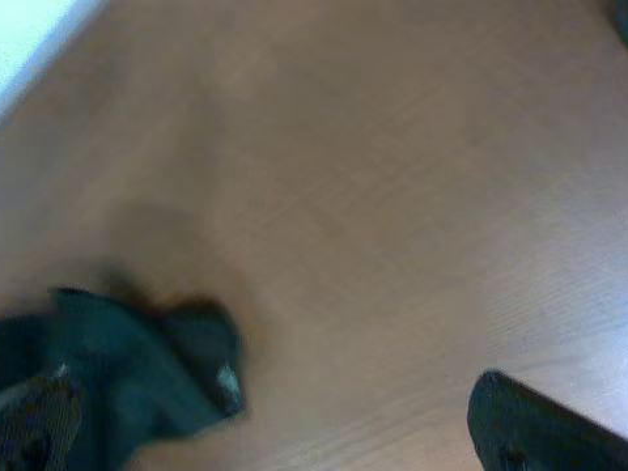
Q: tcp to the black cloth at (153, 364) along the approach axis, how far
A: 202 mm
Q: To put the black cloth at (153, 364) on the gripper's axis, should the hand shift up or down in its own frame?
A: down
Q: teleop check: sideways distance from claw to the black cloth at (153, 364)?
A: 101 mm left
